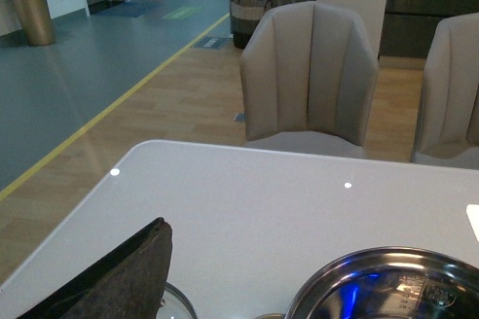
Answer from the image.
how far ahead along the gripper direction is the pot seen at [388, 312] About 181 mm
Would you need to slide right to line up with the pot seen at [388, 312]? Yes
